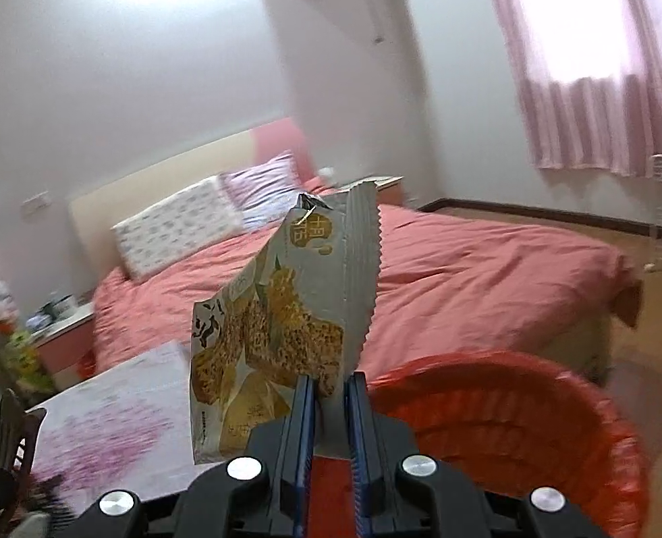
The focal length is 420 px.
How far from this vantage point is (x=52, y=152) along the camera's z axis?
6.275 ft

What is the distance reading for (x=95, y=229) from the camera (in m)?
2.033

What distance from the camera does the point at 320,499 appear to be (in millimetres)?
304

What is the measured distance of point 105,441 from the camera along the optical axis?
1.242 feet

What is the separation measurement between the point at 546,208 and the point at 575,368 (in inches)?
67.96

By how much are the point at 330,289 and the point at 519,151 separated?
107.05 inches

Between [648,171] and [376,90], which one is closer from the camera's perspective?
[648,171]

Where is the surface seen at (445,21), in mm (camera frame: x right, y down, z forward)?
(782, -1711, 2436)

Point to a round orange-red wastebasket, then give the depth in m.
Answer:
[570,410], 0.293 m

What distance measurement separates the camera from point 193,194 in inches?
85.39

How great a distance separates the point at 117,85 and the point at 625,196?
2.948 meters

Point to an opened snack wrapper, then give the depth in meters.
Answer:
(266, 329), 0.148 meters

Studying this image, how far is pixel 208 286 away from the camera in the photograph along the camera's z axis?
1.622 m

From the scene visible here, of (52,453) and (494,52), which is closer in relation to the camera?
(52,453)

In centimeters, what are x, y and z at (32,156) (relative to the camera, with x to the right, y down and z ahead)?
(-168.0, -65.4, 185.8)

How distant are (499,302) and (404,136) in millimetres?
2358

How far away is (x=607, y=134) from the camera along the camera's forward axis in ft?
5.888

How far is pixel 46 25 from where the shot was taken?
5.644ft
